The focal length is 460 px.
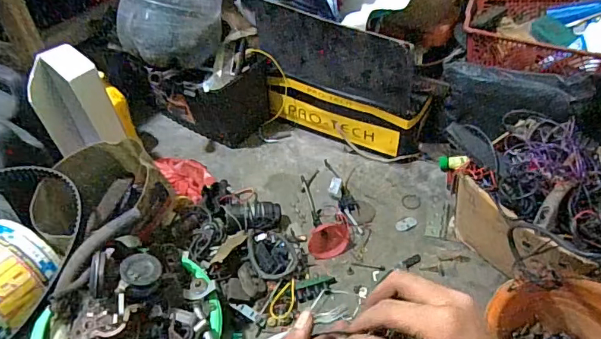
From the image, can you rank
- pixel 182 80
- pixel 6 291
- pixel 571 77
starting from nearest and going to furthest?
pixel 6 291
pixel 571 77
pixel 182 80

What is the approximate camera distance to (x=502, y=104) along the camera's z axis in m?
1.020

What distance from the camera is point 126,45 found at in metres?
1.127

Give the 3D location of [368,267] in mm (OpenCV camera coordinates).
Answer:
(140, 201, 933)

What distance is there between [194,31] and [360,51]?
0.391m

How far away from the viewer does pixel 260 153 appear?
120.9 centimetres

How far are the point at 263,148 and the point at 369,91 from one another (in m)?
0.329

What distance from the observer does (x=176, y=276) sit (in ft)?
2.564

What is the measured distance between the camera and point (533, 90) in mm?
985

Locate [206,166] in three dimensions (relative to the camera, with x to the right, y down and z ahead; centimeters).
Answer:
(-23.1, -0.7, 116.7)

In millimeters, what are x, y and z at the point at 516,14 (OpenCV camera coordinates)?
(547, -391, 1133)

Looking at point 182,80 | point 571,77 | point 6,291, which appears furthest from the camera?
point 182,80

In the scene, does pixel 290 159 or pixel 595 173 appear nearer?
pixel 595 173

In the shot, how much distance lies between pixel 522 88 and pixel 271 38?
0.592 m

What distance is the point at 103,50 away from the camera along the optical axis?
116.7cm

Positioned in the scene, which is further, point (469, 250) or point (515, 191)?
point (469, 250)

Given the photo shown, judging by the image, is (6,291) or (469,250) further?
(469,250)

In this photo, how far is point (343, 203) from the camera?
3.438 ft

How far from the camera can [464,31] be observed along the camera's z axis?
3.395ft

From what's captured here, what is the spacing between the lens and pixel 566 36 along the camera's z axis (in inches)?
39.80

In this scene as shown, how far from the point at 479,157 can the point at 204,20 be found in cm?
69.6

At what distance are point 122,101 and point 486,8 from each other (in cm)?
93.0

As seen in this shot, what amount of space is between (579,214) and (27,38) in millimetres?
1126
